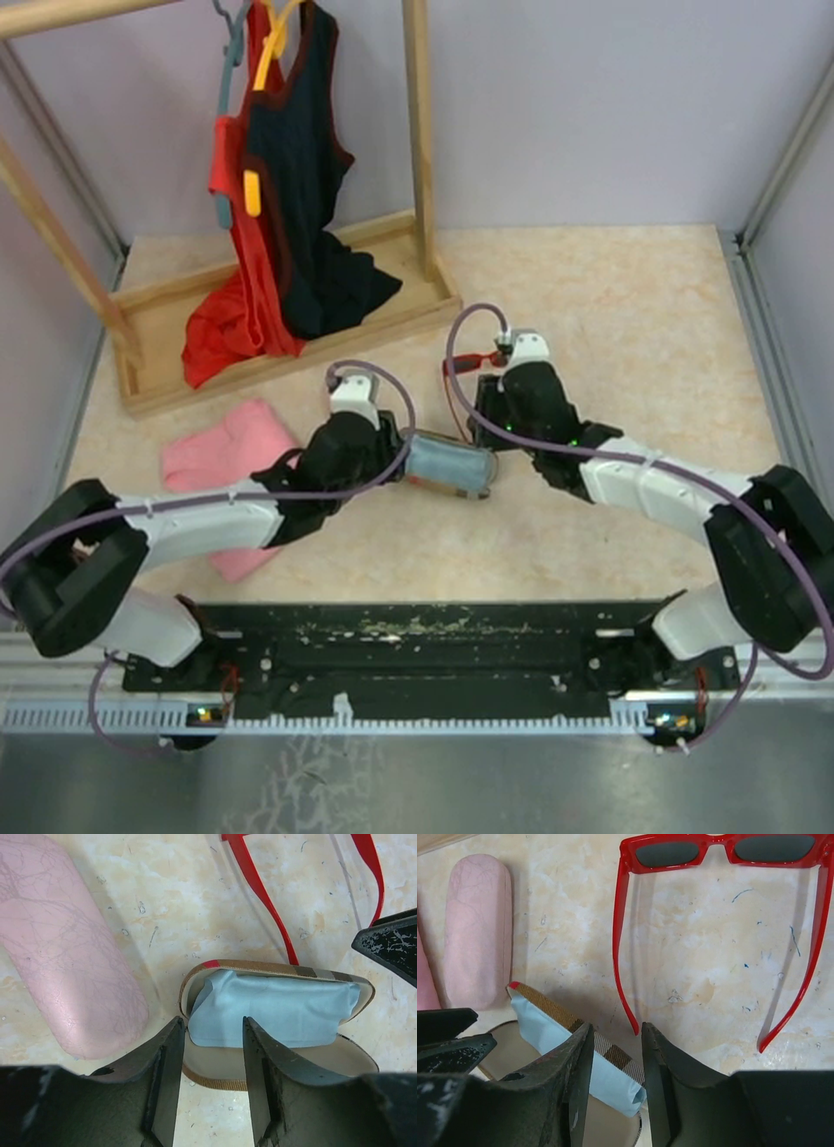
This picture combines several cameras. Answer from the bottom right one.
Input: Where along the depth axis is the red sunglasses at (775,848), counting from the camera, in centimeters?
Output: 18.0 centimetres
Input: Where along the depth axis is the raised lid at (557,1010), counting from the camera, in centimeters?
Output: 19.4 centimetres
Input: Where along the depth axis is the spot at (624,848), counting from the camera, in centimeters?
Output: 19.8 centimetres
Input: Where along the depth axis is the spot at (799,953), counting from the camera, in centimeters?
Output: 19.1 centimetres
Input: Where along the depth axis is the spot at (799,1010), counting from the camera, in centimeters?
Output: 18.9 centimetres
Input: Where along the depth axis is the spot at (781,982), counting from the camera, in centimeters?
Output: 19.4 centimetres
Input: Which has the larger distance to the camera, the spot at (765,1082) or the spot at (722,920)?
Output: the spot at (722,920)
